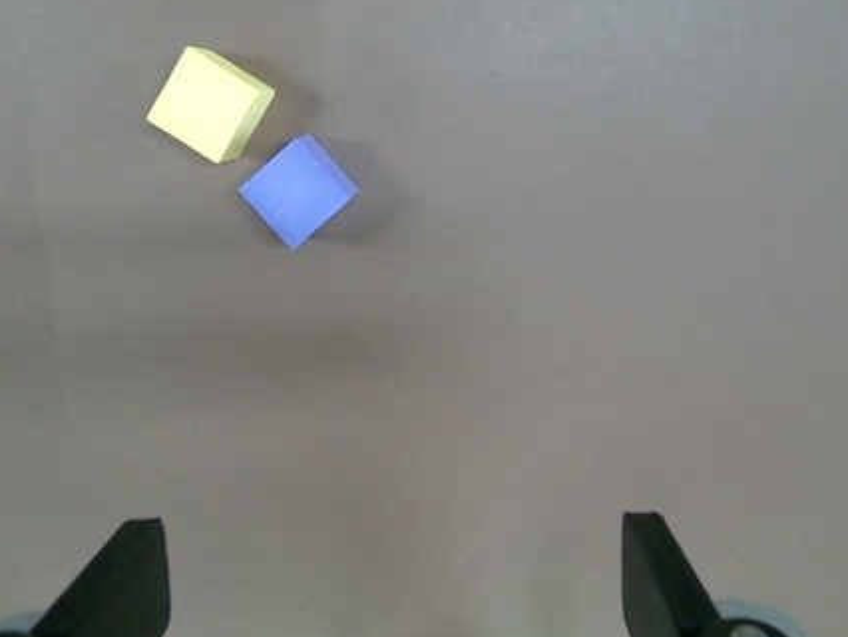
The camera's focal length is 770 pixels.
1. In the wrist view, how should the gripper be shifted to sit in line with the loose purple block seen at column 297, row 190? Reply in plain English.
Aiming the tool tip at the loose purple block seen at column 297, row 190 without moving forward requires 9.5 centimetres to the left and 5.5 centimetres up.
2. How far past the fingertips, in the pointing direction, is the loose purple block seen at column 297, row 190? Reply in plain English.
The forward offset of the loose purple block seen at column 297, row 190 from the gripper's fingertips along the gripper's axis is 41.4 centimetres.
